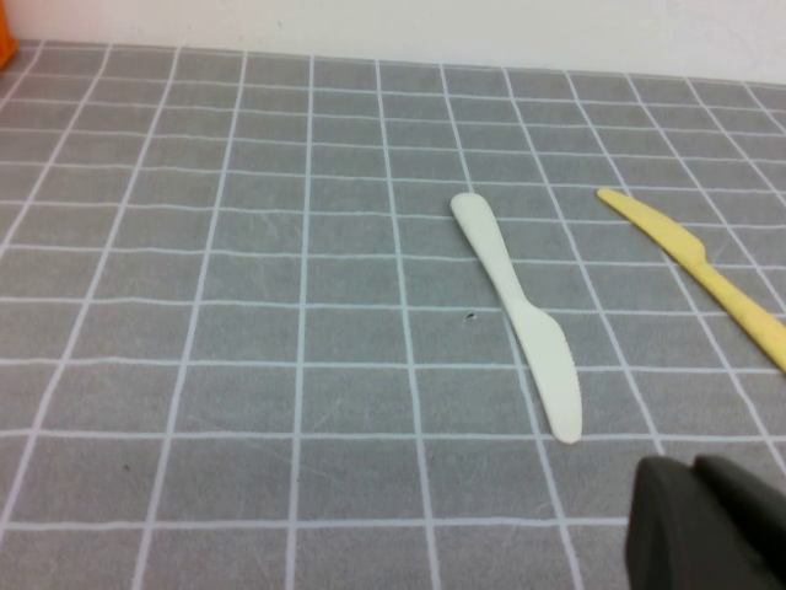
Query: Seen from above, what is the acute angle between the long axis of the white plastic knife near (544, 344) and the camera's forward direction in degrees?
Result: 18 deg
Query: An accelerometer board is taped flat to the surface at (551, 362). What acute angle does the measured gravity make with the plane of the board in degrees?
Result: 87 deg
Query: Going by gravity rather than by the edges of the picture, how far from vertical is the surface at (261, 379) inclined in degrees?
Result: 90 deg
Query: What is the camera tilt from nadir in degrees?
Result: 49 deg
